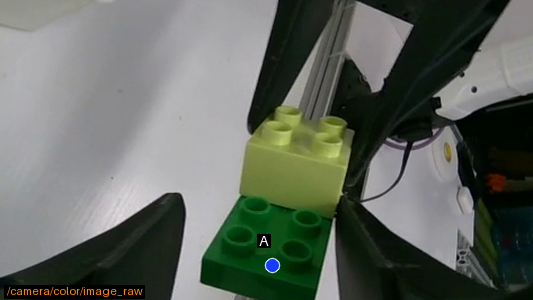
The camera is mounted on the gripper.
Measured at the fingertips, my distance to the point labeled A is 34 mm.
